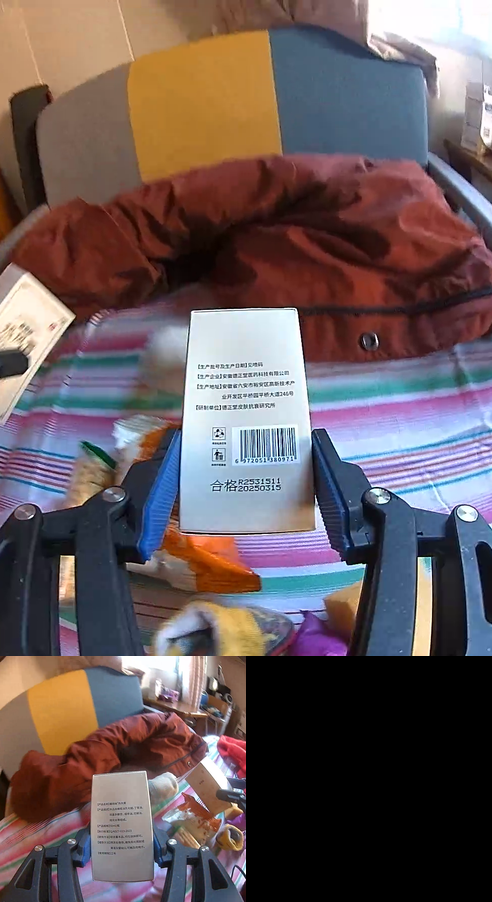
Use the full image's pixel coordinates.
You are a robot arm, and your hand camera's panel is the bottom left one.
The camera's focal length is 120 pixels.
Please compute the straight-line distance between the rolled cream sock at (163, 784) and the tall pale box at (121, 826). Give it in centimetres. Approx. 17.7 centimetres
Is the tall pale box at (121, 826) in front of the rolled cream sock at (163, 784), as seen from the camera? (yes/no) Yes
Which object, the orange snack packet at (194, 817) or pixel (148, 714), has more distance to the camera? Pixel (148, 714)
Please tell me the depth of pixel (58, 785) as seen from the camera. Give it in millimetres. Approx. 180 millimetres
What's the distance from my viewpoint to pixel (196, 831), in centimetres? Approx. 16.0 centimetres
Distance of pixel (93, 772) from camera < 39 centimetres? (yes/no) Yes
